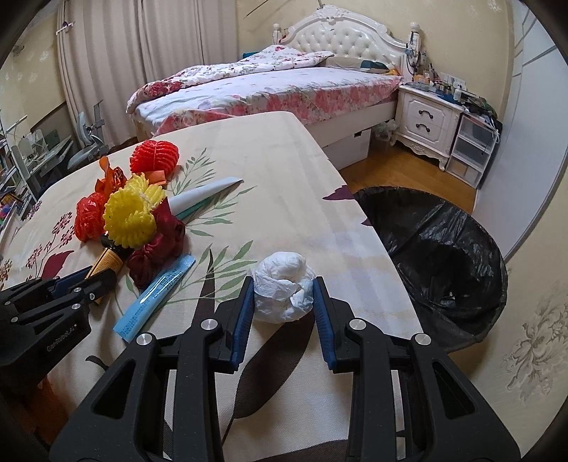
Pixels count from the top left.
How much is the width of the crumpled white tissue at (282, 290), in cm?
Looks like 3.1 centimetres.
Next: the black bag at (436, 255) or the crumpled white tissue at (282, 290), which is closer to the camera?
The closer one is the crumpled white tissue.
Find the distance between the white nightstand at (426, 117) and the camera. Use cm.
About 125.3 centimetres.
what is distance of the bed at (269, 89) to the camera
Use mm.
The depth is 738 millimetres.
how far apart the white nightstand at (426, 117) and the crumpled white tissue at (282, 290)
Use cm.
Around 180.7 centimetres, point to point.
